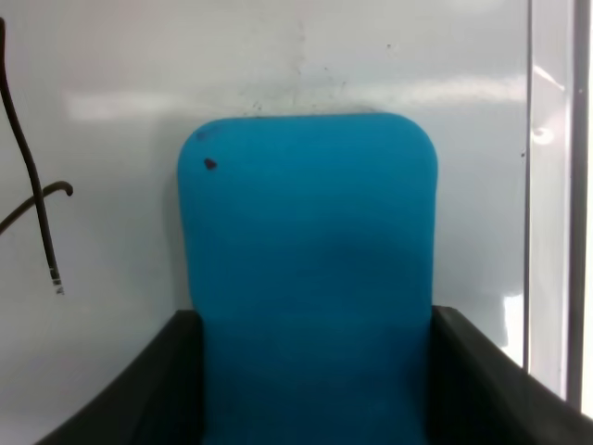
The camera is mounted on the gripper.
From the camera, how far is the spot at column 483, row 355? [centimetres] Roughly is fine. The spot at column 483, row 355 sits about 10 cm away.
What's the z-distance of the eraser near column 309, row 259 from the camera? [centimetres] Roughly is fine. That's 12 cm.
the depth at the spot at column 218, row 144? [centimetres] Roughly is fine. That's 11 cm.
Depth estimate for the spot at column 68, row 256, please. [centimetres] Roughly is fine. 13 cm, roughly.
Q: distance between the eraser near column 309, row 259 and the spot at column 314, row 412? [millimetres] I get 32 mm.
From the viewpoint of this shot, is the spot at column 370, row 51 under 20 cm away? Yes
